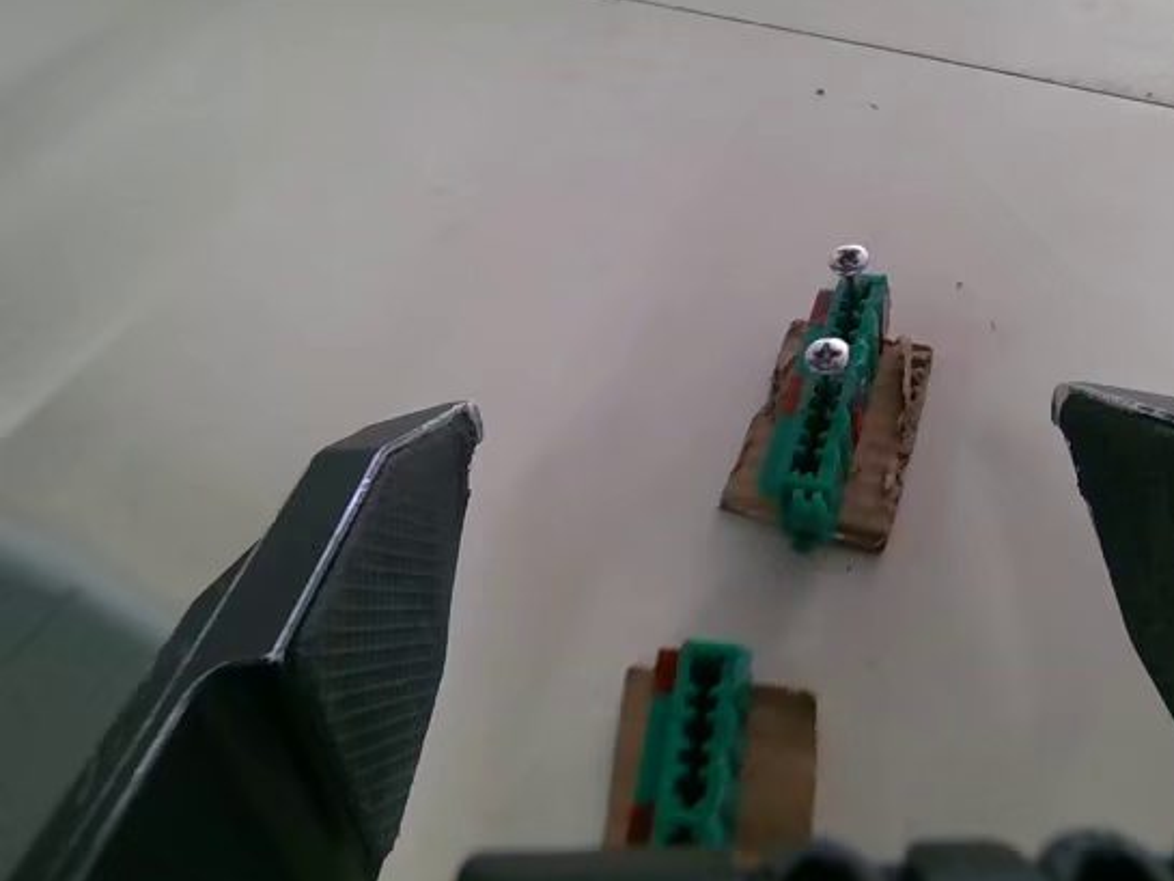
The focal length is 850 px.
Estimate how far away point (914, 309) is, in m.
0.145
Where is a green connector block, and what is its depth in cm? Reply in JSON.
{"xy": [696, 724], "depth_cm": 10.2}
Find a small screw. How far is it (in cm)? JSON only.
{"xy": [826, 358], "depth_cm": 12.5}
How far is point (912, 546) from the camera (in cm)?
12.0
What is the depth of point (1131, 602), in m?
0.085
